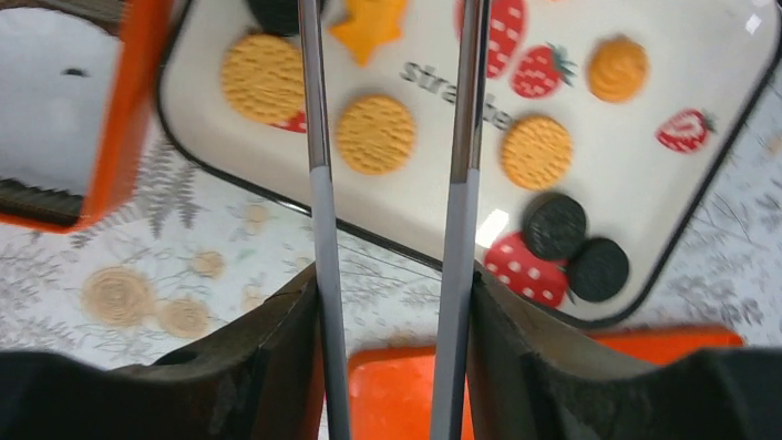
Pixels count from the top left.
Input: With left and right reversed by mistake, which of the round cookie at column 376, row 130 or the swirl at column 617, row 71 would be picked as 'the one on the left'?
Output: the swirl
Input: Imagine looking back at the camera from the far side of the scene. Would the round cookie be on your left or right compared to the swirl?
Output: right
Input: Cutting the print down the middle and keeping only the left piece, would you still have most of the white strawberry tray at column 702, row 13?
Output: no
